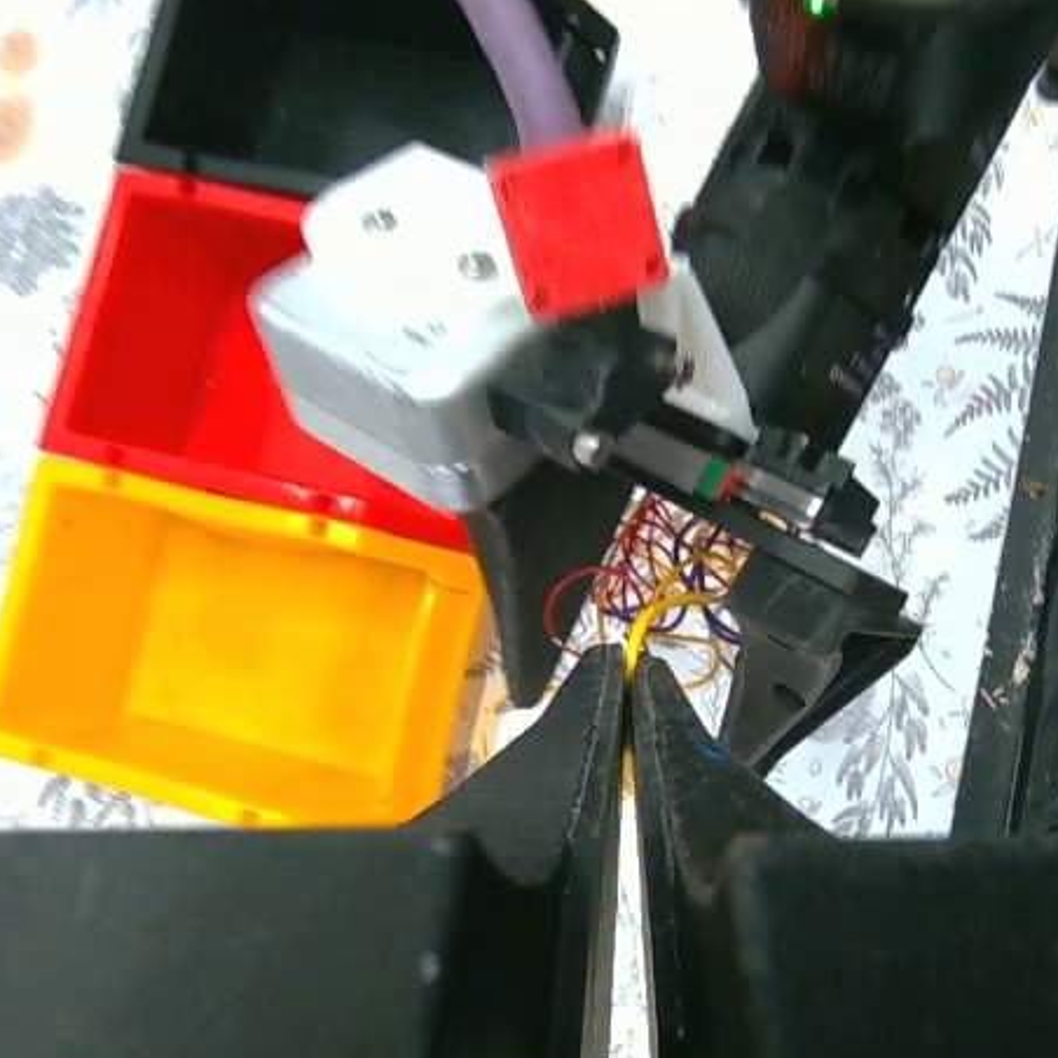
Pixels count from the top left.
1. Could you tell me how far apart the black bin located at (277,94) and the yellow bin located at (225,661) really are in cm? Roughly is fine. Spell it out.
Twenty-seven centimetres
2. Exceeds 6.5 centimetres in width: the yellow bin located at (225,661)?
Yes
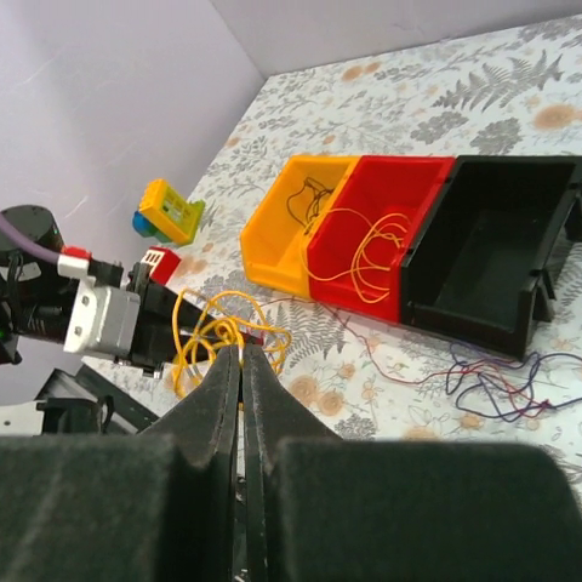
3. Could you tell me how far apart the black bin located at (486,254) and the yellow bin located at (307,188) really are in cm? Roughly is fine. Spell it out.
Twenty-six centimetres
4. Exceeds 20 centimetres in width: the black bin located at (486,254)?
No
